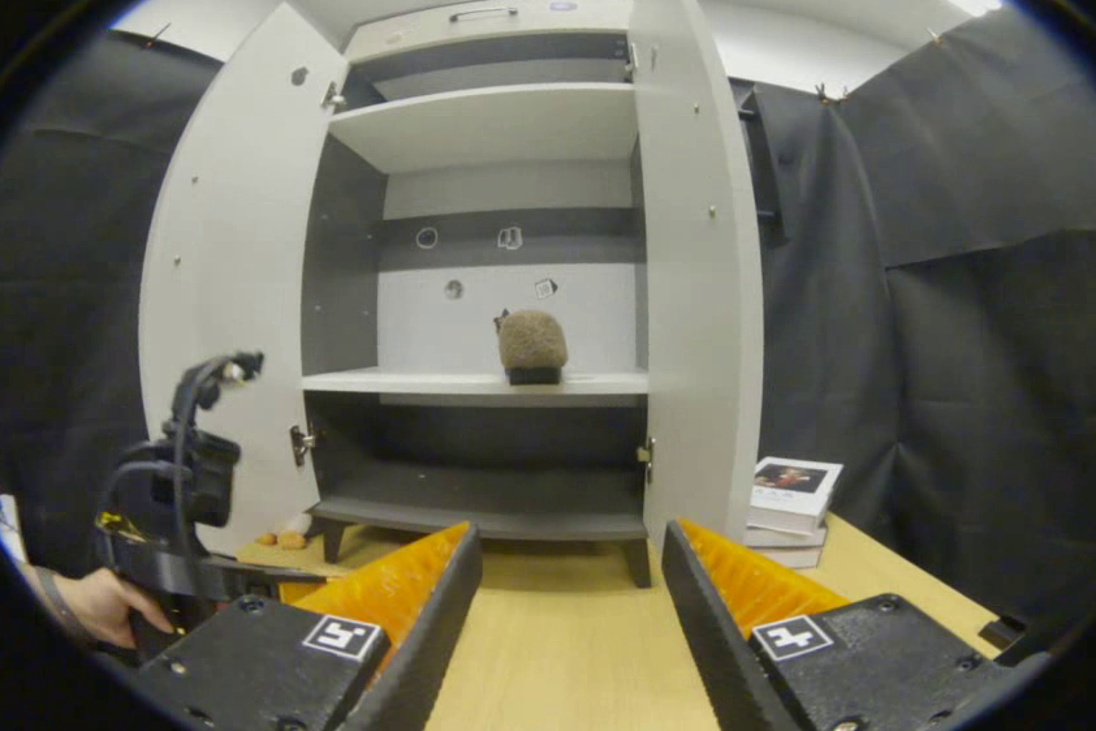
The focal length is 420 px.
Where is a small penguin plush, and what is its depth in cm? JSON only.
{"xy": [529, 327], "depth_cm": 41.8}
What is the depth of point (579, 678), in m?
0.299
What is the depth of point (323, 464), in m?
0.522
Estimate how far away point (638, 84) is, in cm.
41.3
